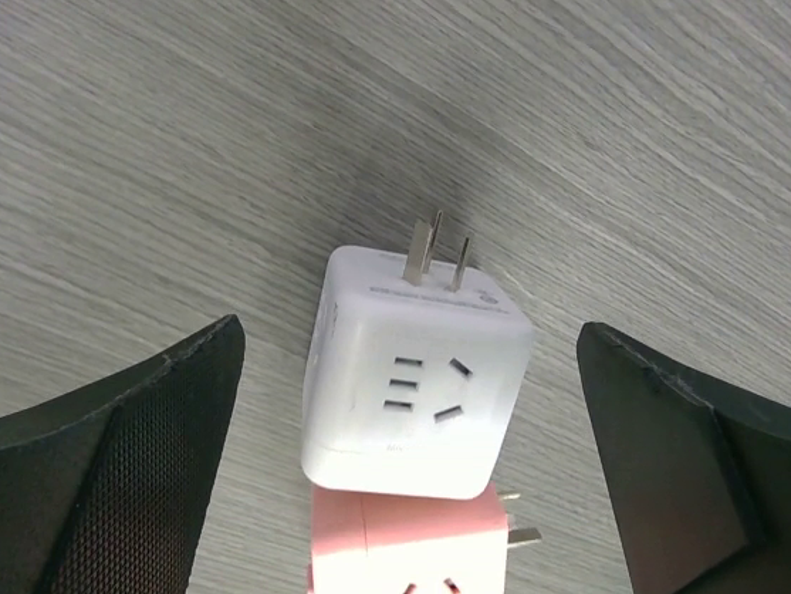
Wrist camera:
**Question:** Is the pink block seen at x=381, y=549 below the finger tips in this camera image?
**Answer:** yep

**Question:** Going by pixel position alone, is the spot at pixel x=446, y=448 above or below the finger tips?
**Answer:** below

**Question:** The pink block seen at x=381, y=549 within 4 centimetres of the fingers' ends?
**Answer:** nope

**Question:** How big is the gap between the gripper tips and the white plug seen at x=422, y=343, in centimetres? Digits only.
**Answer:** 0.8

